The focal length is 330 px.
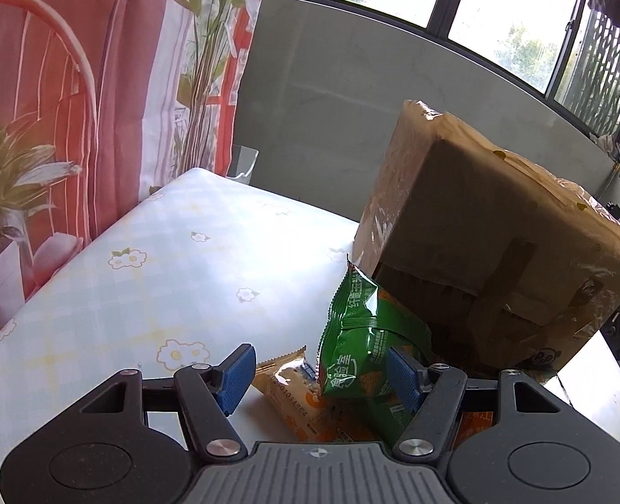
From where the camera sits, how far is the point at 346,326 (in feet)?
0.702

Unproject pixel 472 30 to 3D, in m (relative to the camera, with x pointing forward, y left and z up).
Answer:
(1.212, -0.793, 1.125)

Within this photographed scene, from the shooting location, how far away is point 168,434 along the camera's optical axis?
18.8 centimetres

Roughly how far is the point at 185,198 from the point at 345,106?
1.109 meters

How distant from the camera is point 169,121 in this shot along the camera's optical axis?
488 mm

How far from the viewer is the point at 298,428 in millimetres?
213

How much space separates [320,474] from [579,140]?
2.078 metres

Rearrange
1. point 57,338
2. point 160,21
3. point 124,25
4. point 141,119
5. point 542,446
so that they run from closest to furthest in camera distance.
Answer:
point 542,446 → point 57,338 → point 124,25 → point 160,21 → point 141,119

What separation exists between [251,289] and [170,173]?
356 millimetres

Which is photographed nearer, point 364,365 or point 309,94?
point 364,365

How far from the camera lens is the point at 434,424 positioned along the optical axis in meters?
0.065

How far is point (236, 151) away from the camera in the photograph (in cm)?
113.5

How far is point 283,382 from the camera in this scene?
0.231m

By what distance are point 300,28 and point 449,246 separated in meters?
1.329

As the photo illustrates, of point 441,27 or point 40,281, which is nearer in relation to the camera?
point 40,281

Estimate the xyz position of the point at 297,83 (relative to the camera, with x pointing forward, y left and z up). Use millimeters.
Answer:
(1306, 59, 739)

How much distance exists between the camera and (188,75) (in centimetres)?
48.1

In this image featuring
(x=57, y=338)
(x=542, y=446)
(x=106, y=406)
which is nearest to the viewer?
(x=542, y=446)

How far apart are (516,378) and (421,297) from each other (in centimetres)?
20.8

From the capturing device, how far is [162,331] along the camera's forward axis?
0.269 meters

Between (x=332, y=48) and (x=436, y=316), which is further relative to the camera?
(x=332, y=48)

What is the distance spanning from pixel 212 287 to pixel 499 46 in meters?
1.784

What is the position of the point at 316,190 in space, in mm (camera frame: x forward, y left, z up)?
(1597, -32, 303)
